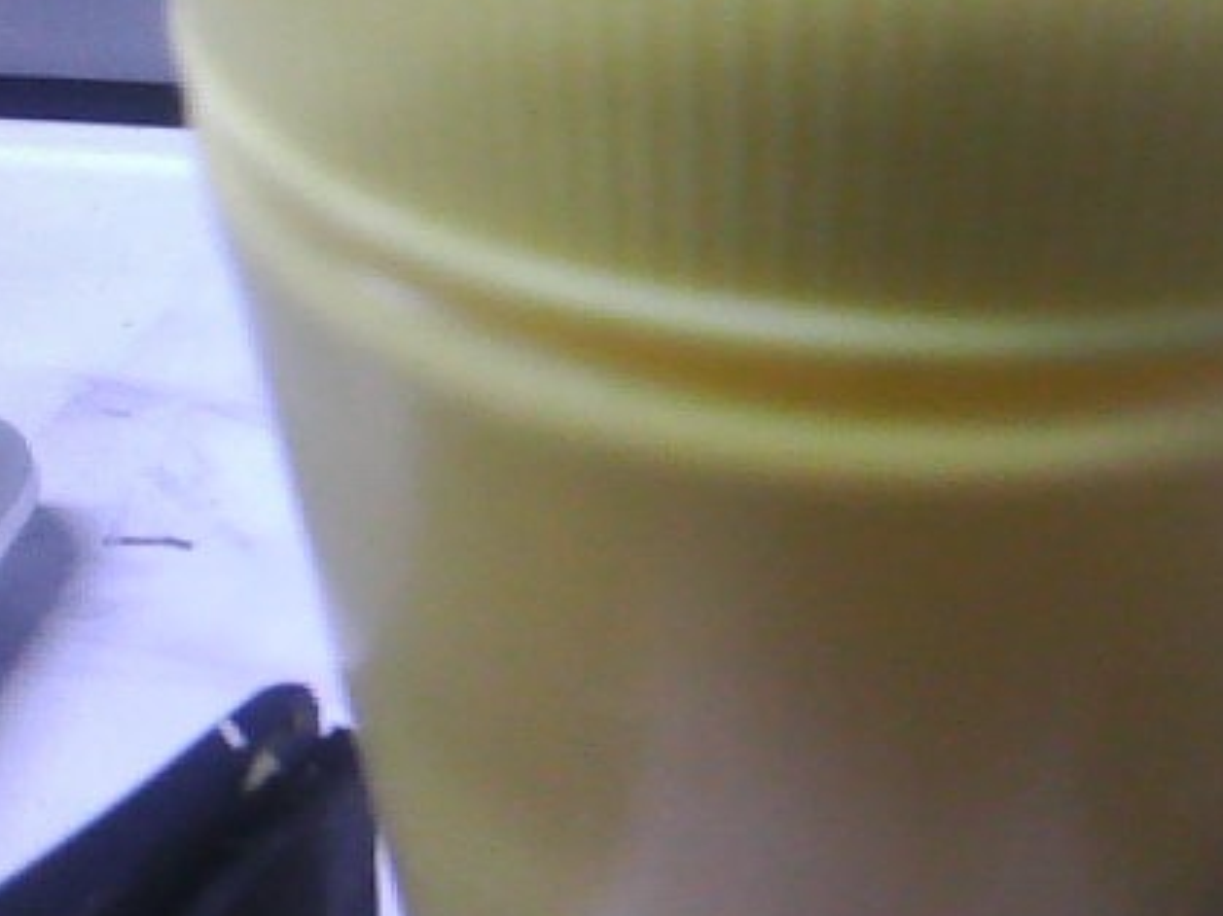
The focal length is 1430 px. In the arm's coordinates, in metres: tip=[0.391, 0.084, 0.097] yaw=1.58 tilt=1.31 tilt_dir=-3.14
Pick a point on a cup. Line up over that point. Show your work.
Cup: at (903, 226)
Going straight down, the gripper lands at: (798, 778)
Offset right in the image ≈ 0.007 m
Offset up in the image ≈ 0.007 m
Image right, in the arm's axes = (cos(yaw), sin(yaw)) = (cos(1.58), sin(1.58)) = (-0.009, 1.000)
Image up, in the arm's axes = (-sin(yaw), cos(yaw)) = (-1.000, -0.009)
Move = offset right × image right + offset up × image up = 0.007 × (-0.009, 1.000) + 0.007 × (-1.000, -0.009) = (-0.007, 0.007) m
Target = tip + move = (0.391, 0.084) + (-0.007, 0.007) = (0.384, 0.091) m
Length of the move = √((-0.007)² + 0.007²) = 0.010 m
Lined up to begin with (within 0.02 m)? 0.010 < 0.02, so yes
